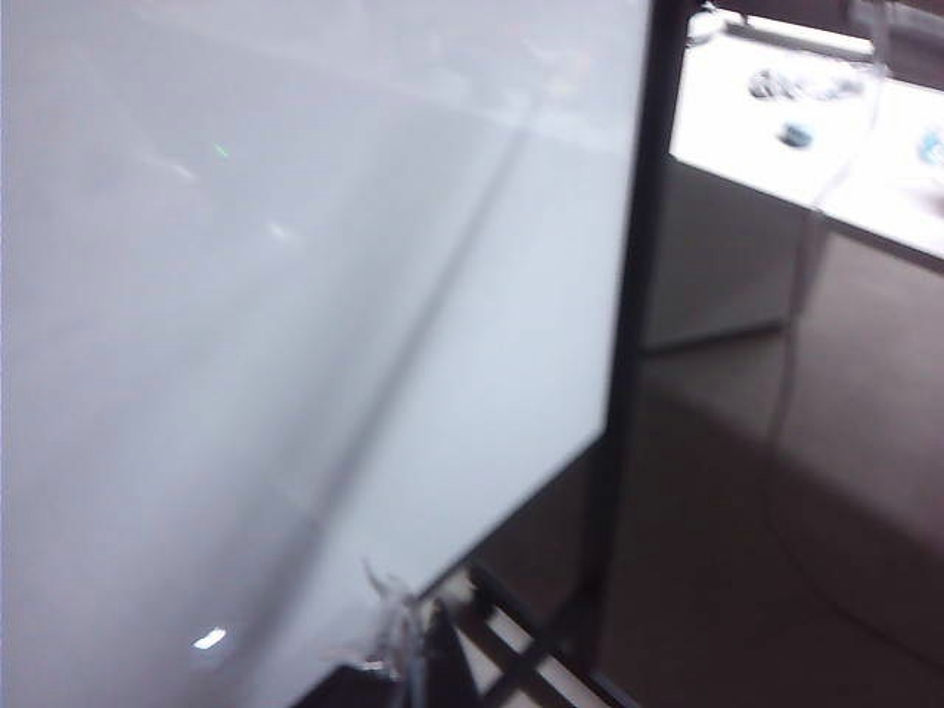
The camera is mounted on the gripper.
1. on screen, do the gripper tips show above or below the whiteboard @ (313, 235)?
Below.
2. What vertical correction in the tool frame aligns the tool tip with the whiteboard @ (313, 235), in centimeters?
Down: 3.3 cm.
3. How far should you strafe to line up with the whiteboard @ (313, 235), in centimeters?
Left: 8.1 cm.
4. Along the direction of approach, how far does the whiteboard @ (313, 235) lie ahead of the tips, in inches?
10.4 in.
